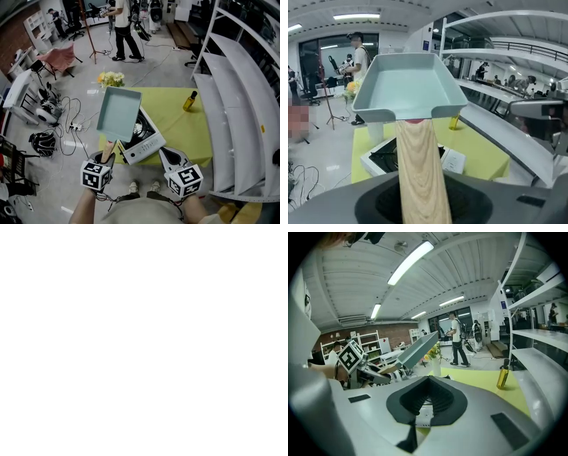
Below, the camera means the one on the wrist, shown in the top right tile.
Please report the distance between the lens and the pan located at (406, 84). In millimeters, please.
202
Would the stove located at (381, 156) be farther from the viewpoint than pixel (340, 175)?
No.
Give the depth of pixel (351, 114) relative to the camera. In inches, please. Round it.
85
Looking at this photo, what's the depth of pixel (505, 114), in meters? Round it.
2.22
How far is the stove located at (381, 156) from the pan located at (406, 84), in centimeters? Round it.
27
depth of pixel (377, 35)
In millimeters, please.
3428
